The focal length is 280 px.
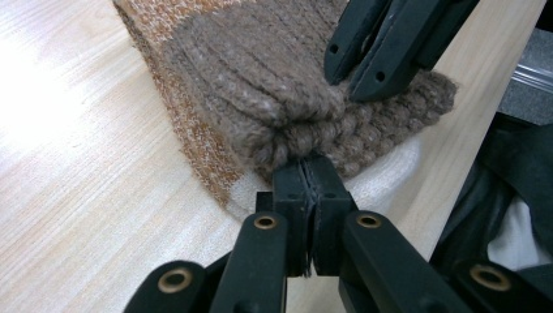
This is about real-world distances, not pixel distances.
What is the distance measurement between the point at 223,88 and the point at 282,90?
0.83 inches

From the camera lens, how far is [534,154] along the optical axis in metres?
0.224

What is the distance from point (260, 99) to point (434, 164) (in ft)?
0.344

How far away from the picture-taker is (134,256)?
0.402ft

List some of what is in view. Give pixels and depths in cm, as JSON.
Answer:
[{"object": "thick brown knit", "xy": [274, 84], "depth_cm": 8.3}]

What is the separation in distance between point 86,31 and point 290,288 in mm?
217

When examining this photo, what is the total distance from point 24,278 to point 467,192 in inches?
11.64

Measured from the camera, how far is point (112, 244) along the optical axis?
12.5cm

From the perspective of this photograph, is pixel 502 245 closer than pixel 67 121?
No

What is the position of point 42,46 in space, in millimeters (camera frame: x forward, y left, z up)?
(193, 161, 76)

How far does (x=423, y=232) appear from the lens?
12.4cm

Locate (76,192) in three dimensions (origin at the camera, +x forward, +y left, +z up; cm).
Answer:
(13.8, 9.9, -1.8)

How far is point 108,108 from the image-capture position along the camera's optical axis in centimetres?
16.4

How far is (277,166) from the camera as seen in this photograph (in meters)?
0.086

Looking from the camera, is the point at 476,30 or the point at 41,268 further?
the point at 476,30

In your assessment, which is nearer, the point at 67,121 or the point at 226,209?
the point at 226,209

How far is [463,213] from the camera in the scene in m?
0.232

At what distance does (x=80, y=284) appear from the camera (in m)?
0.117
